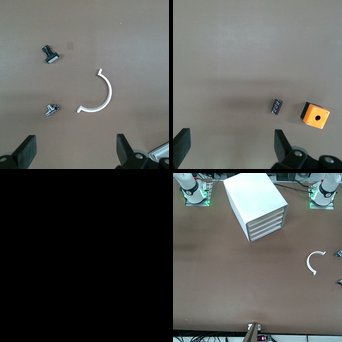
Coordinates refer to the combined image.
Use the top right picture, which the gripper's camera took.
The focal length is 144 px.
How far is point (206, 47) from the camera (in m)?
0.579
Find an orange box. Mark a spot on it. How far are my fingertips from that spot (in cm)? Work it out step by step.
Where the fingertips would meet: pixel (233, 132), depth ≈ 16.4 cm
Orange box: pixel (315, 115), depth ≈ 55.6 cm
Ahead = object depth - fingertip depth = 55.6 - 16.4 = 39.2 cm
Right of the fingertips ≈ 29.3 cm
Down from the fingertips ≈ 7.6 cm
Distance = √(ahead² + right² + down²) = √(39.2² + 29.3² + 7.6²) = 49.5 cm
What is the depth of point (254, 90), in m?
0.607
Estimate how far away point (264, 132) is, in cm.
63.9
